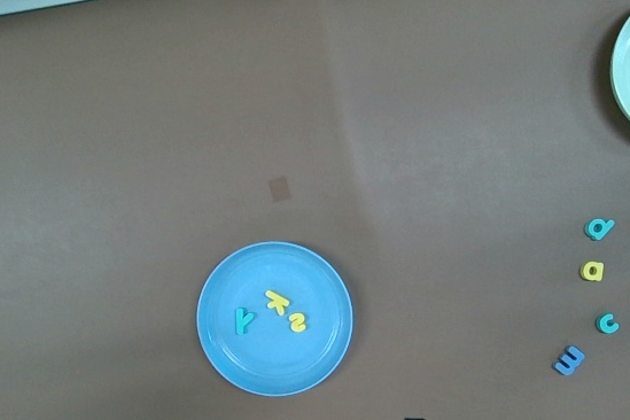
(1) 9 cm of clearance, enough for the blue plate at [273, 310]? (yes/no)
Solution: No
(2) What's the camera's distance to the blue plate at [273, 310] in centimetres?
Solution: About 58.1 cm
